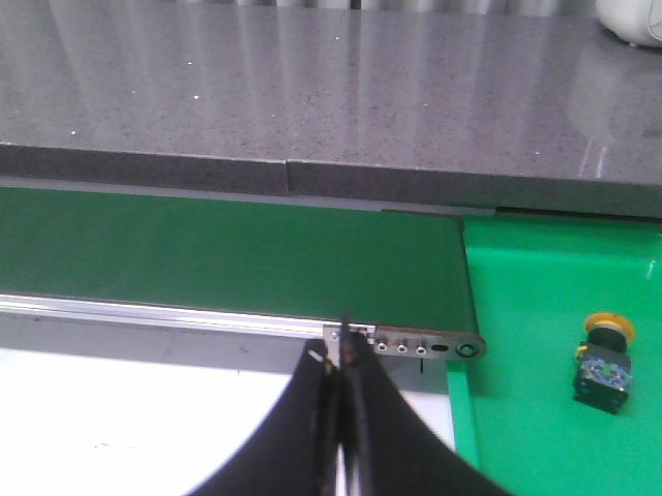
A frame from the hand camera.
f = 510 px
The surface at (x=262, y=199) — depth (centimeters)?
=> 56.1 centimeters
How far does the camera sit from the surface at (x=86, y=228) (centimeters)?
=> 47.5 centimeters
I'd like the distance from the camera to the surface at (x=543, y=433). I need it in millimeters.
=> 387 millimeters
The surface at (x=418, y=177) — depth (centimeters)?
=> 52.4 centimeters
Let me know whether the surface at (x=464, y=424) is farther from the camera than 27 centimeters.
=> Yes
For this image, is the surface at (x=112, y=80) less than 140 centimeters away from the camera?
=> Yes
